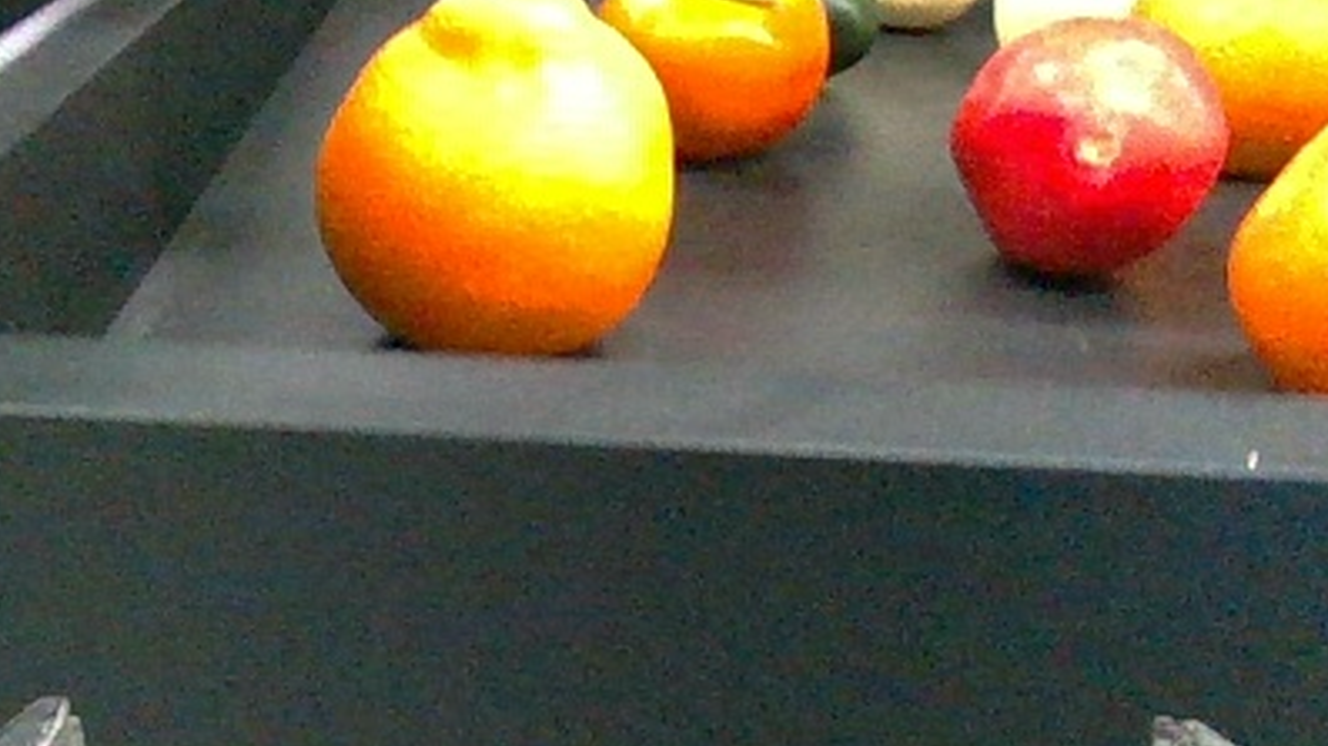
(1) How wide is the orange, so I know how far to open the claw?
Solution: about 8.7 cm
(2) what is distance of the orange to the camera
Solution: about 28.5 cm
